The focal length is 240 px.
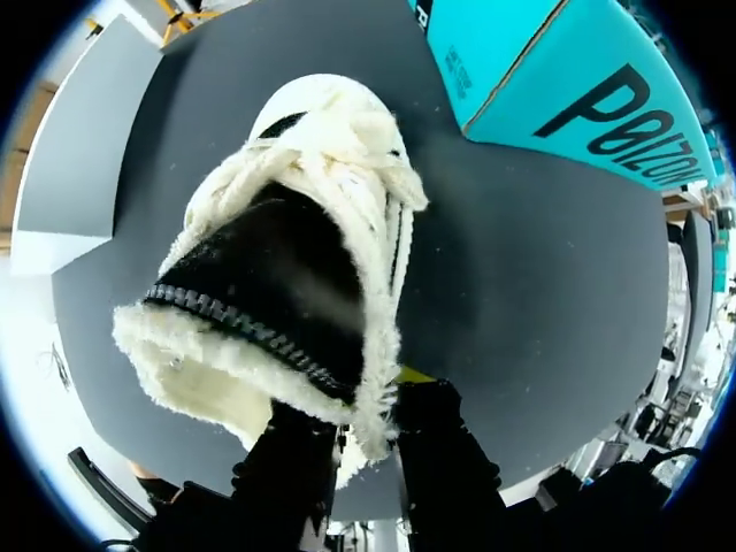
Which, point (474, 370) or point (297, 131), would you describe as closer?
point (297, 131)

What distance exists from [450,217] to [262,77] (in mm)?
202

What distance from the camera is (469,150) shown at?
152 millimetres

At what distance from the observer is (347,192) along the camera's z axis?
0.07 meters

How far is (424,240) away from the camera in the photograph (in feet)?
0.50

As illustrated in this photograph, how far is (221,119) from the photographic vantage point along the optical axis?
5.91 inches

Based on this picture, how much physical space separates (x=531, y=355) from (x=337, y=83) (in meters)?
0.23

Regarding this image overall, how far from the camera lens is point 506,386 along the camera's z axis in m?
0.16

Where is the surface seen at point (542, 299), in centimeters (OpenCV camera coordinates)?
(13.6, 2.1, 15.4)

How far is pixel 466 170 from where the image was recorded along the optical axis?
0.15 m

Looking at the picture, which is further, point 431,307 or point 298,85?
point 431,307

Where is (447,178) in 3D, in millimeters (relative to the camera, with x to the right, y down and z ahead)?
(55, -64, 152)

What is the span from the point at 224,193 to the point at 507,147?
7.59 inches

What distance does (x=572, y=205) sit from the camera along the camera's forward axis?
0.15 m

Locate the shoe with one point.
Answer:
(286, 265)

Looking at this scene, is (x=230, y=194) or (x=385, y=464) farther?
(x=385, y=464)

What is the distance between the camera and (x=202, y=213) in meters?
0.07

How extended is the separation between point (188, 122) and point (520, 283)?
0.32 metres
